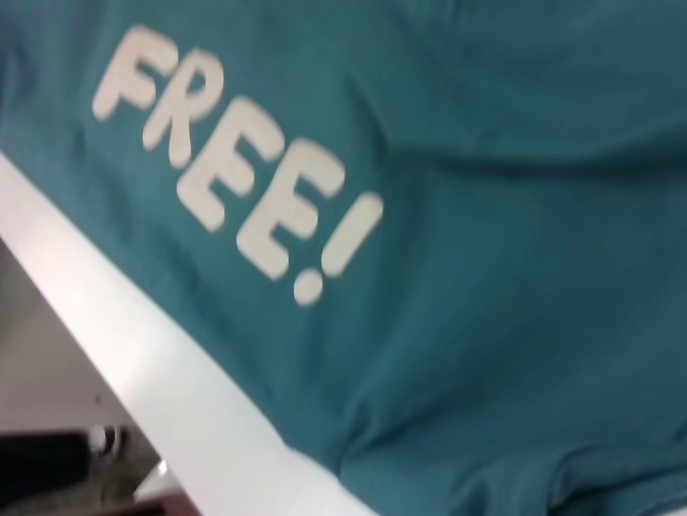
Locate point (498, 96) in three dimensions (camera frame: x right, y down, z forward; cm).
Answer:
(5.5, -6.1, 24.4)

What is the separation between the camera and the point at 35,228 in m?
0.336

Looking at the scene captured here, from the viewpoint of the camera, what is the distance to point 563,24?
0.239m

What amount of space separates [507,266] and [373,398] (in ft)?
0.221

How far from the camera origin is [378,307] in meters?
0.245

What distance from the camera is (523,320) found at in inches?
8.82

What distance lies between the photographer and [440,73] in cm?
25.6

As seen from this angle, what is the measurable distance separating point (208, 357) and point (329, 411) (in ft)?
0.211

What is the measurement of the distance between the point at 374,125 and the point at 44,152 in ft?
0.608

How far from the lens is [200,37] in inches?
12.22

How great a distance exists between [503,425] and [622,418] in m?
0.037

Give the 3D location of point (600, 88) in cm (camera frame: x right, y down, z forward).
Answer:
(8.7, -6.0, 22.9)

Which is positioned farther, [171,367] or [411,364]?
[171,367]

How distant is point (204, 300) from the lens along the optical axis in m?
0.281

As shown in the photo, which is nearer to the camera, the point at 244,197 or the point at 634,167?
the point at 634,167

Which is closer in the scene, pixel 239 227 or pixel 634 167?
pixel 634 167

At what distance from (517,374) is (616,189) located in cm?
7.1

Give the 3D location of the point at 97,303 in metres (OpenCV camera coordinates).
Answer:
(-0.120, 0.021, 0.310)

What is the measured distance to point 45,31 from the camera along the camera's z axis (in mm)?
359

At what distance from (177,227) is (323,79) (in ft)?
0.307

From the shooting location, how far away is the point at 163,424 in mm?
281
